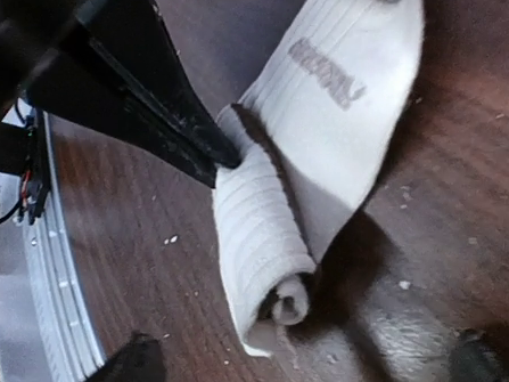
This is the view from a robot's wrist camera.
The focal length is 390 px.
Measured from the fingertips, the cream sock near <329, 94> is 3.3in away.
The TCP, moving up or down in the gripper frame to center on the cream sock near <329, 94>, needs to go 2.0in up.
